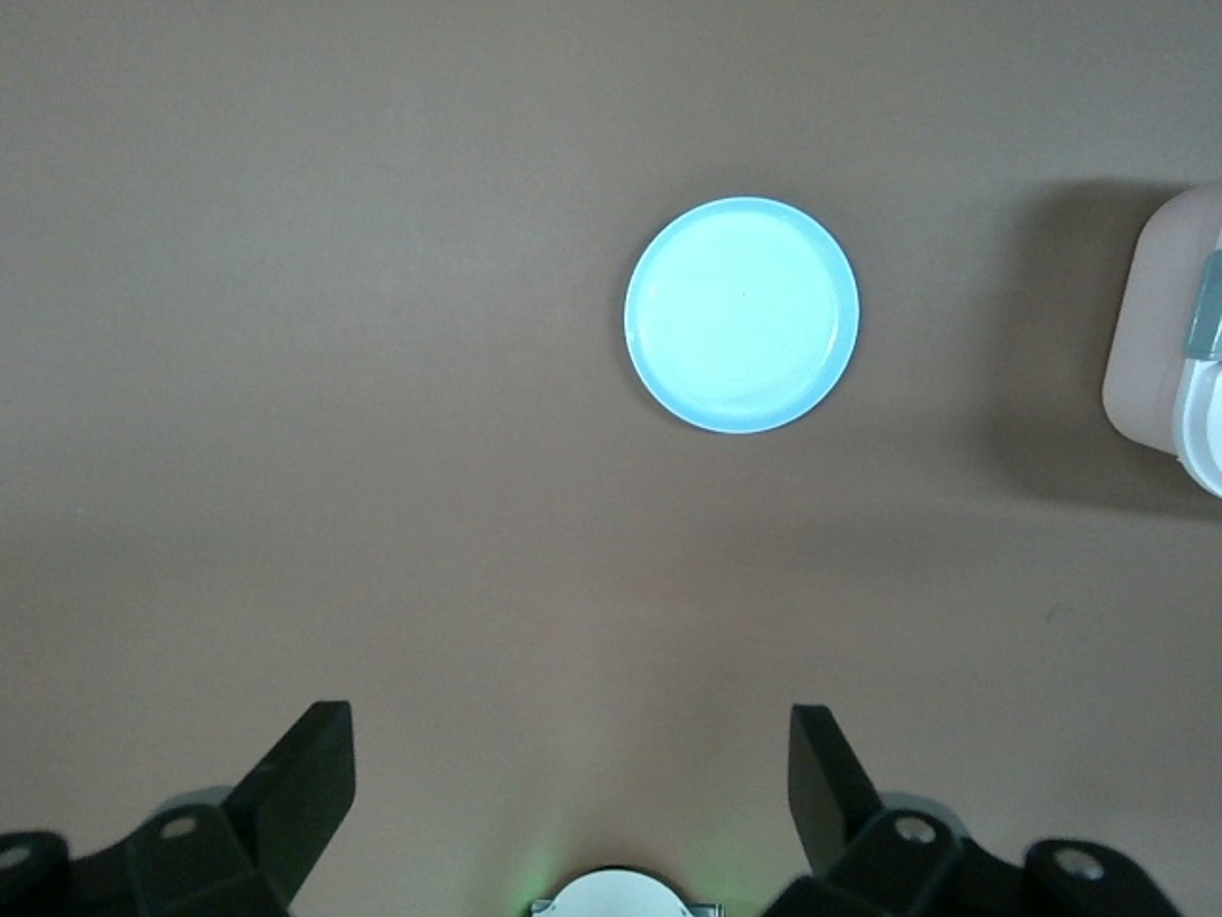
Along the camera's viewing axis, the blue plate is 60 cm out.
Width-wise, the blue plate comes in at 19 cm.
